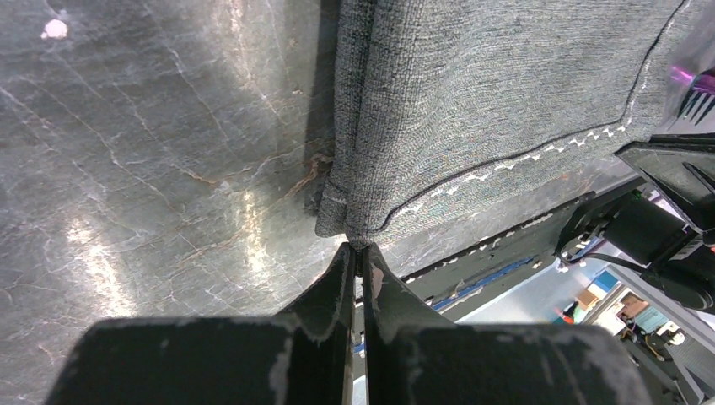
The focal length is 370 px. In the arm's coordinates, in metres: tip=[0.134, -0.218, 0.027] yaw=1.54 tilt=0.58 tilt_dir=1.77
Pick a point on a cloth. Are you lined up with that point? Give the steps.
Cloth: at (495, 92)
Where the gripper would land: (345, 233)
Gap right in the picture ≈ 0.081 m
Gap up in the picture ≈ 0.042 m
Picture right, in the arm's axes = (cos(yaw), sin(yaw)) = (cos(1.54), sin(1.54)) = (0.031, 1.000)
Picture up, in the arm's axes = (-sin(yaw), cos(yaw)) = (-1.000, 0.031)
Move = gap right * picture right + gap up * picture up = 0.081 * (0.031, 1.000) + 0.042 * (-1.000, 0.031) = (-0.039, 0.082) m
Target = tip + move = (0.134, -0.218) + (-0.039, 0.082) = (0.095, -0.136) m
Length of the move = sqrt((-0.039)^2 + 0.082^2) = 0.091 m
Lined up (within 0.02 m)? 0.091 >= 0.02, so no
